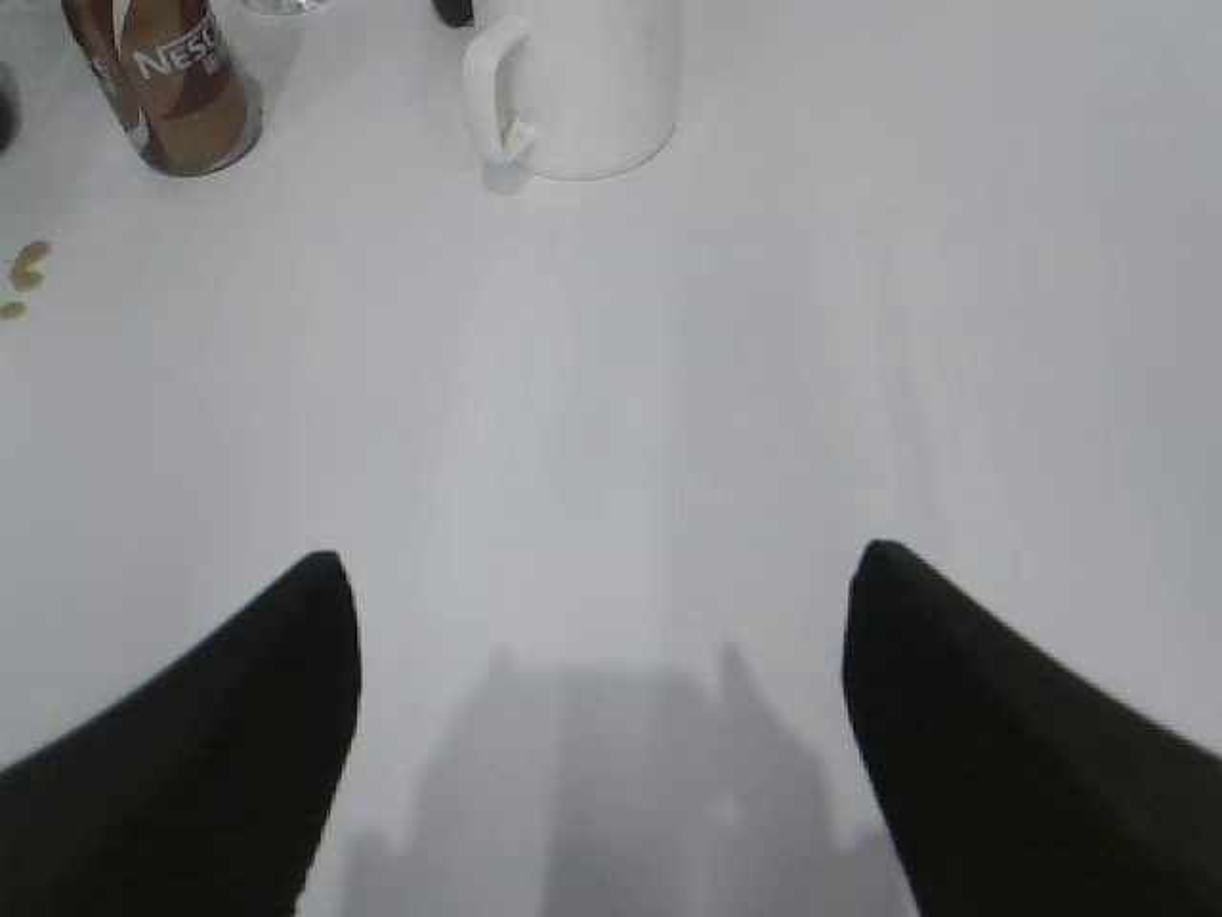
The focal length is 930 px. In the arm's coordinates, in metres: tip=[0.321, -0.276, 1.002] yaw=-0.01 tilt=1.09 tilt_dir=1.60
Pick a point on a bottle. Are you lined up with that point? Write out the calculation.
Bottle: pixel (159, 58)
Where the gripper would land if lowered straight down: (649, 901)
Offset right in the image ~ -0.188 m
Offset up in the image ~ 0.309 m
Image right, in the arm's axes = (cos(yaw), sin(yaw)) = (cos(-0.01), sin(-0.01)) = (1.000, -0.010)
Image up, in the arm's axes = (-sin(yaw), cos(yaw)) = (0.010, 1.000)
Move = offset right * image right + offset up * image up = -0.188 * (1.000, -0.010) + 0.309 * (0.010, 1.000) = (-0.185, 0.311) m
New position = tip + move = (0.321, -0.276) + (-0.185, 0.311) = (0.136, 0.035) m
Length of the move = sqrt((-0.185)**2 + 0.311**2) = 0.362 m
Lined up (within 0.02 m)? 0.362 >= 0.02, so no
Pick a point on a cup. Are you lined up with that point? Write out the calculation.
Cup: pixel (569, 81)
Where the gripper would land if lowered straight down: (649, 901)
Offset right in the image ~ -0.018 m
Offset up in the image ~ 0.290 m
Image right, in the arm's axes = (cos(yaw), sin(yaw)) = (cos(-0.01), sin(-0.01)) = (1.000, -0.010)
Image up, in the arm's axes = (-sin(yaw), cos(yaw)) = (0.010, 1.000)
Move = offset right * image right + offset up * image up = -0.018 * (1.000, -0.010) + 0.290 * (0.010, 1.000) = (-0.015, 0.290) m
New position = tip + move = (0.321, -0.276) + (-0.015, 0.290) = (0.306, 0.014) m
Length of the move = sqrt((-0.015)**2 + 0.290**2) = 0.290 m
Lined up (within 0.02 m)? 0.290 >= 0.02, so no
